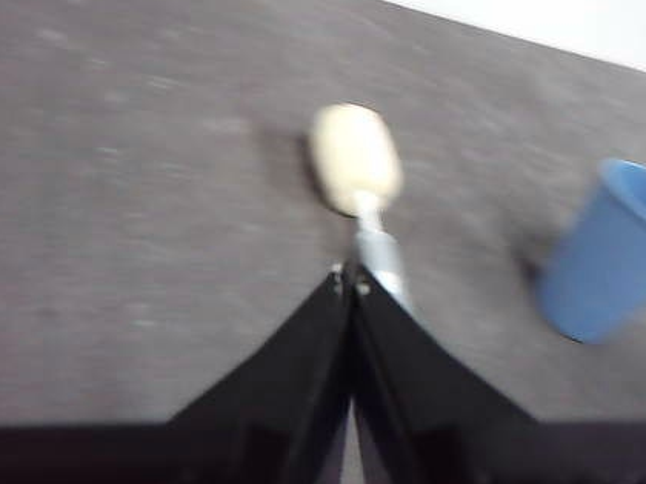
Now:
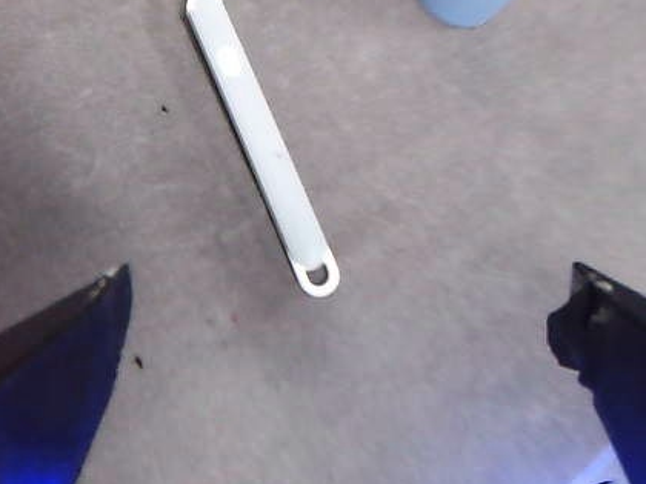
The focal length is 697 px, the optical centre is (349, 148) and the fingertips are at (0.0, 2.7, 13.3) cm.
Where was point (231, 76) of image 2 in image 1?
[389, 290]
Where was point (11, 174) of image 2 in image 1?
[196, 303]
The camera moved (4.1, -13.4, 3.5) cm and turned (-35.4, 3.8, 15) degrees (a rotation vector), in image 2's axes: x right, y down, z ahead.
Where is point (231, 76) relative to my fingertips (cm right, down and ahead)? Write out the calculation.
Same point in image 1: (389, 290)
Lens distortion: small
Corrected for the turn = (389, 290) rotated by (35.4, -3.8, -15) degrees = (320, -166)
Shift in y = -166 - 76 = -242 px
Pixels from centre = -166 - 148 = -314 px
Depth = (focal length × move down - pixels from centre × move ahead) / shift = (697 × (-13.4) - (-314) × 3.5) / (-242) = (-9339.8 - (-1099)) / (-242) = -8240.8 / (-242) = 34.1 cm
Right of the camera = (x - centre x) × depth / focal length = (231 - 349) × 34.1 / 697 = -5.8 cm
Down from the camera = (y - centre y) × depth / focal length = (76 - 148) × 34.1 / 697 = -3.5 cm
From the fingertips = (right, down, depth) - fingertips = (-5.8, -3.5, 34.1) - (0.0, 2.7, 13.3) = (-5.8, -6.2, 20.8) cm
If I closed now, would that point be between the fingertips? no
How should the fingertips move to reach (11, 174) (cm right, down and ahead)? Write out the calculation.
Same point in image 1: (196, 303)
Lens distortion: small
Corrected for the turn = (196, 303) rotated by (35.4, -3.8, -15) degrees = (127, -96)
Shift in y = -96 - 174 = -270 px
Pixels from centre = -96 - 148 = -244 px
Depth = (focal length × move down - pixels from centre × move ahead) / shift = (697 × (-13.4) - (-244) × 3.5) / (-270) = (-9339.8 - (-854)) / (-270) = -8485.8 / (-270) = 31.4 cm
Right of the camera = (x - centre x) × depth / focal length = (11 - 349) × 31.4 / 697 = -15.2 cm
Down from the camera = (y - centre y) × depth / focal length = (174 - 148) × 31.4 / 697 = 1.2 cm
From the fingertips = (right, down, depth) - fingertips = (-15.2, 1.2, 31.4) - (0.0, 2.7, 13.3) = (-15.2, -1.5, 18.1) cm
If I closed now, would that point be between the fingertips? no
